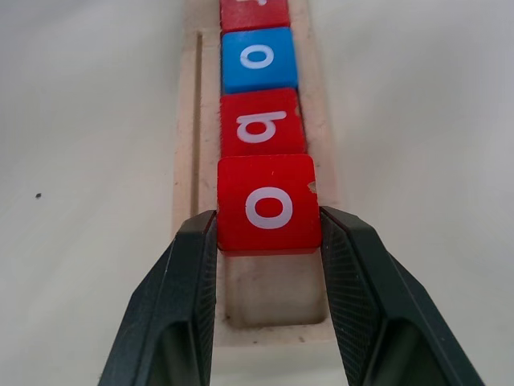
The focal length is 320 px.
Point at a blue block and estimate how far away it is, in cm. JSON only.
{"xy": [259, 62], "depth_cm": 12.6}
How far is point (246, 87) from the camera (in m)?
0.123
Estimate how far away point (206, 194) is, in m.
0.115
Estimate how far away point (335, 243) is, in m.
0.081
